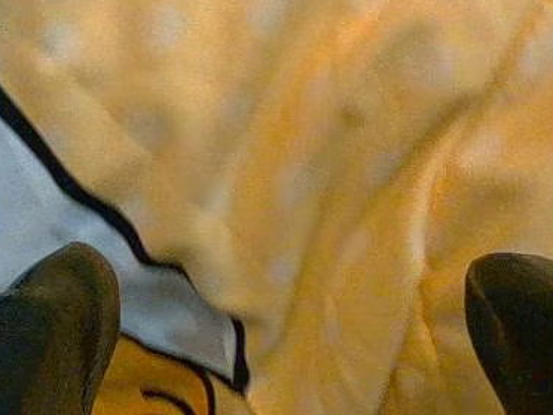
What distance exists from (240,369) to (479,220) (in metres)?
0.092

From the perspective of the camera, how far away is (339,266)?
148mm

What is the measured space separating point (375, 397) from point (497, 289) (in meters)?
0.071

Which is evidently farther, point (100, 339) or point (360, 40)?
point (360, 40)

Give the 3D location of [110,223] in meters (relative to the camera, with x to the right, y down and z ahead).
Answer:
(-0.044, 0.004, 0.159)

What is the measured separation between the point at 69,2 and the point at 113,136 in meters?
0.032

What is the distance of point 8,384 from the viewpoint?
0.060 m

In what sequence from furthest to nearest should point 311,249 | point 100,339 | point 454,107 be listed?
1. point 311,249
2. point 454,107
3. point 100,339

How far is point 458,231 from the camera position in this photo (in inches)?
5.18

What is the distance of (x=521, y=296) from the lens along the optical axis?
3.44 inches

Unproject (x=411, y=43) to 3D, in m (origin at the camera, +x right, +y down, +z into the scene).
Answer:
(0.027, -0.033, 0.125)

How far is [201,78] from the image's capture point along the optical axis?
0.138m

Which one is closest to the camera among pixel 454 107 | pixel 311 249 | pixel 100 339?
pixel 100 339

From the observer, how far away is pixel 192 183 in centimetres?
14.5

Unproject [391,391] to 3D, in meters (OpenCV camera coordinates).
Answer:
(0.030, 0.048, 0.159)

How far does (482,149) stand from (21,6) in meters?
0.108

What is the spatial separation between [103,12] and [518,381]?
0.369 feet

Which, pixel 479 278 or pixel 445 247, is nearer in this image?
pixel 479 278

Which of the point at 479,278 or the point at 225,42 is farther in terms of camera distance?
the point at 225,42

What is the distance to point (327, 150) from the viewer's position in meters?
0.137

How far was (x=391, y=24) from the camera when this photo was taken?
0.126 meters

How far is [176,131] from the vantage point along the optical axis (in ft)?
0.463

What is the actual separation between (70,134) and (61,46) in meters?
0.020
